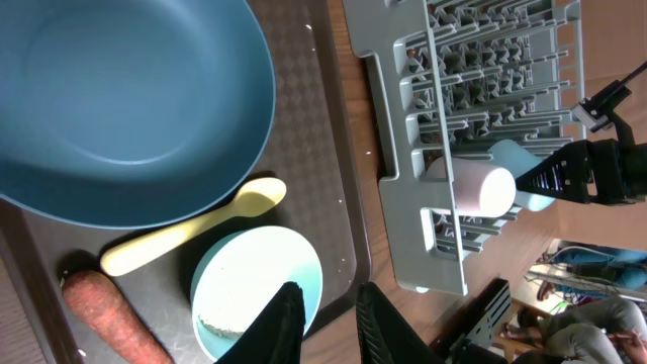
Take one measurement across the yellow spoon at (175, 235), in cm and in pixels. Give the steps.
Physical span: about 16.0 cm
Edge pixels: (104, 270), (284, 183)
Apparent span = sqrt((284 - 104)^2 + (270 - 183)^2) = 200 px
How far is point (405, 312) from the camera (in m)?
0.47
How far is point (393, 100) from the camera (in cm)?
37.0
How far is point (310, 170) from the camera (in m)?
0.36
